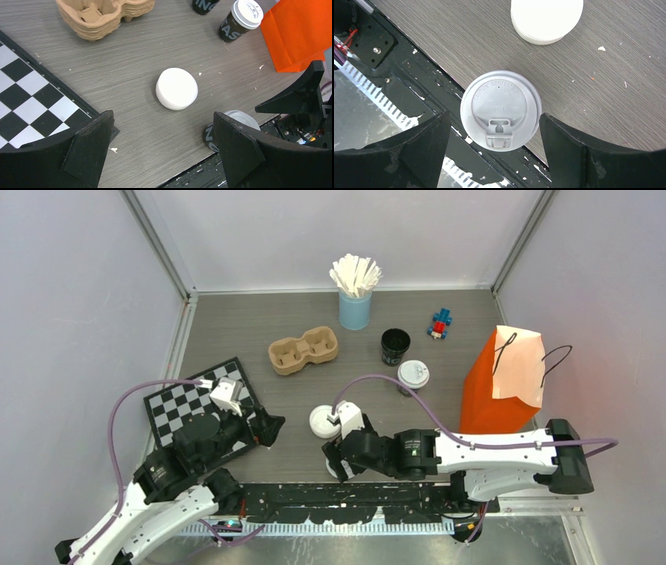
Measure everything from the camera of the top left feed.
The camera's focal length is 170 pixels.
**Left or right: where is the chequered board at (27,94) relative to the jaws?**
left

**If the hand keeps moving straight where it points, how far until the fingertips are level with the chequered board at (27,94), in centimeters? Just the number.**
10.8

